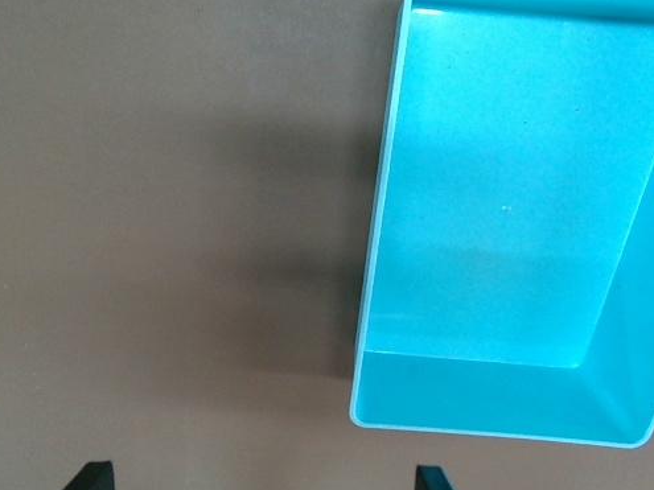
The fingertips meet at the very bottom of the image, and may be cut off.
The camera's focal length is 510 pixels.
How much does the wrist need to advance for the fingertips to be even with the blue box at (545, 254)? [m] 0.295 meters
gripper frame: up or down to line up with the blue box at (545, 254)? up
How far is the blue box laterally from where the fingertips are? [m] 0.228 meters to the right
